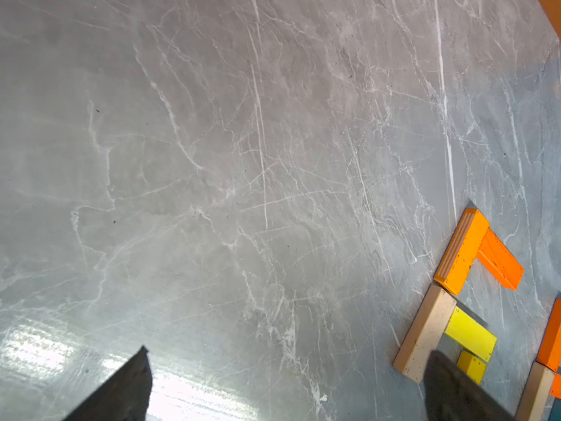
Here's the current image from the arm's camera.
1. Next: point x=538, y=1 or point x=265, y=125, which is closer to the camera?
point x=265, y=125
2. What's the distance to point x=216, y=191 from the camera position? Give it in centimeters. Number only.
21.8
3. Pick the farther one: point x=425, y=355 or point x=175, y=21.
point x=425, y=355
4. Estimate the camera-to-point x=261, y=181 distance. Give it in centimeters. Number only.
23.0
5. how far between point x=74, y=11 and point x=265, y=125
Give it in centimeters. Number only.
13.2
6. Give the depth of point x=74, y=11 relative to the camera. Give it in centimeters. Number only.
17.7
